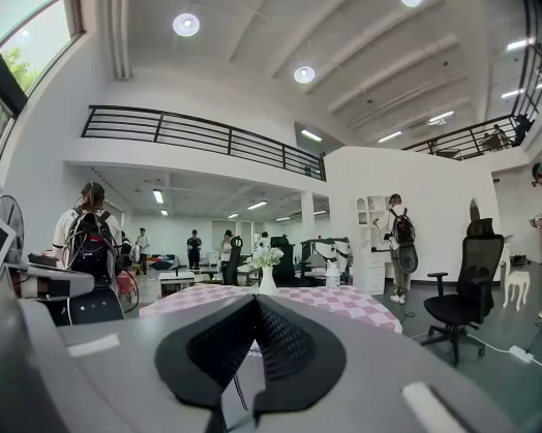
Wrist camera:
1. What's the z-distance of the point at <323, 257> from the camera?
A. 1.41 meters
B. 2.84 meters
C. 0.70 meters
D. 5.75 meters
B
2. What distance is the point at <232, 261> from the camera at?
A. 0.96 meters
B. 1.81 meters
B
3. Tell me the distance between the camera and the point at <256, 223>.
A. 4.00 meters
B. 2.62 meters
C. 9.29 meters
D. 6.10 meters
D
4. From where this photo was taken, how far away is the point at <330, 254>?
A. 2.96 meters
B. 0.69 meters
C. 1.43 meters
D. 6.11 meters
A
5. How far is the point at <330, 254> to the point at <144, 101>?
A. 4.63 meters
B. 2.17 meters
A
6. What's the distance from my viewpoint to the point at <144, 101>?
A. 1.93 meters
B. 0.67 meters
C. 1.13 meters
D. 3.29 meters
A
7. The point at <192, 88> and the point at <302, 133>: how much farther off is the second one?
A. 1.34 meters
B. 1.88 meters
B
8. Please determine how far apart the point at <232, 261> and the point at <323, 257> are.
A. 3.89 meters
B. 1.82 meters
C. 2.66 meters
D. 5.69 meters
B
